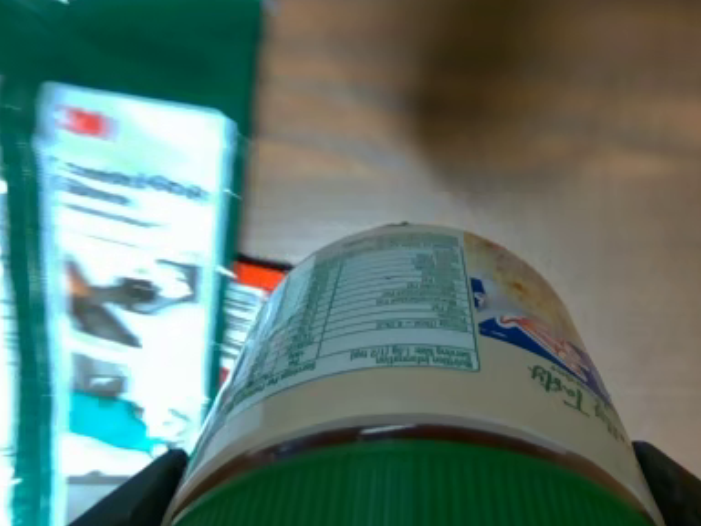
Please tell me whether point [647, 304] or point [355, 287] is farther from the camera.
A) point [647, 304] B) point [355, 287]
A
Which object has the greater depth, point [550, 136] or point [499, 342]?
A) point [550, 136] B) point [499, 342]
A
Depth estimate for point [10, 227], please.
A) 0.220 meters B) 0.422 meters
A
